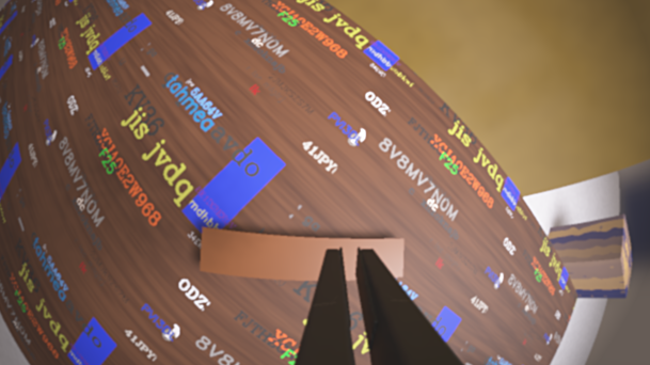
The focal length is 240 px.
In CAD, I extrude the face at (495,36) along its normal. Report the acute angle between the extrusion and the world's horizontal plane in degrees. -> 0
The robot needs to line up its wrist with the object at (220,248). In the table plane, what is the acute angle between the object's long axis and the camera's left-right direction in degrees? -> 3
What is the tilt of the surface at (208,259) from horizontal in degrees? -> 0
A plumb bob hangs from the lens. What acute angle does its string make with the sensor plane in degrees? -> 73
